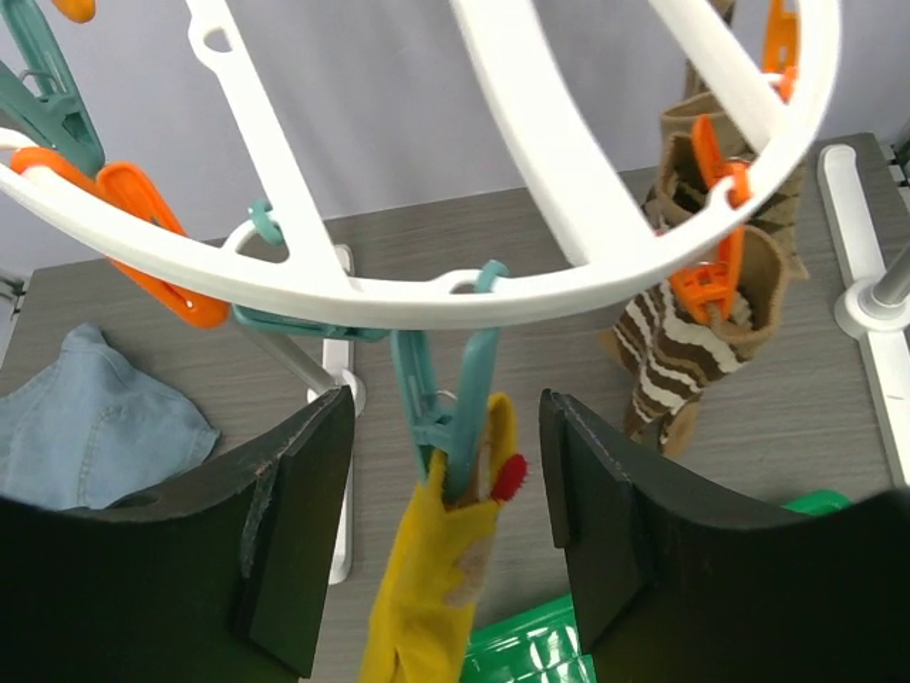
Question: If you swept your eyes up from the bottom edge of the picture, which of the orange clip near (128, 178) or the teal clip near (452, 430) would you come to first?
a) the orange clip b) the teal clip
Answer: b

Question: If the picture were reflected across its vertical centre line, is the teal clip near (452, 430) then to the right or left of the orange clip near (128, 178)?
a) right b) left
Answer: b

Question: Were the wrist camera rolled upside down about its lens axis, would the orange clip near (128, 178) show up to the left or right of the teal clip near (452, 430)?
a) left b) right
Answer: b

